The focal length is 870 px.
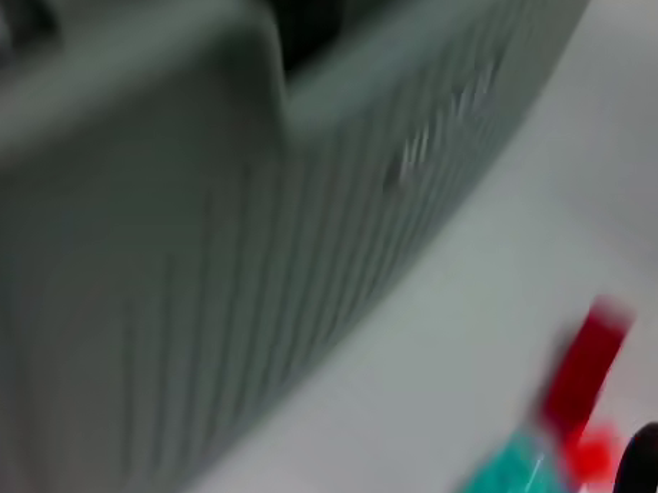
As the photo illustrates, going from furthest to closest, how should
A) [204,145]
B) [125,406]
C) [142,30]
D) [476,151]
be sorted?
1. [476,151]
2. [125,406]
3. [204,145]
4. [142,30]

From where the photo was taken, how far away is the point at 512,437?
31.3 centimetres

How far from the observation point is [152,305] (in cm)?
16.6

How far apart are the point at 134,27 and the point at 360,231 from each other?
131mm

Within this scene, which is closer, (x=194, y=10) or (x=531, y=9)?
(x=194, y=10)

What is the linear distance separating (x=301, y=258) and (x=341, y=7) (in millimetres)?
211

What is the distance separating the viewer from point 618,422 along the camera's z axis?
325 mm

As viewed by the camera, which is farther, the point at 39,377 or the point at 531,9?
the point at 531,9

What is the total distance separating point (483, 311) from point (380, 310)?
0.04m

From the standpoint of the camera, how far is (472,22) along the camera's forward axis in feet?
0.69

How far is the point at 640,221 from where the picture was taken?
38.5cm

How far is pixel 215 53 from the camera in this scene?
0.409 feet

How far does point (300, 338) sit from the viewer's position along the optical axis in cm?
26.0

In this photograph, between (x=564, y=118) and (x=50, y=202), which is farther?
(x=564, y=118)

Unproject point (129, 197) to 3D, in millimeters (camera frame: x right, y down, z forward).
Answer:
(-31, -8, 134)

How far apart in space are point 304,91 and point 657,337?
23.8 centimetres

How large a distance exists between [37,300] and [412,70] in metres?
0.10

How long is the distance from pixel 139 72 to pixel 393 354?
22.4 centimetres

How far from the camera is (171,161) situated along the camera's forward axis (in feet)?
0.45

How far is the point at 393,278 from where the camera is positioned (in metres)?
0.32

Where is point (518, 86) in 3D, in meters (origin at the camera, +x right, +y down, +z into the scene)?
(0.064, -0.055, 0.303)

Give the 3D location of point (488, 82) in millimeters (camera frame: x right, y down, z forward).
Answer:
(46, -48, 259)

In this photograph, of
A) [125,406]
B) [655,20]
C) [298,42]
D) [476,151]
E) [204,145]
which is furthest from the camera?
[655,20]
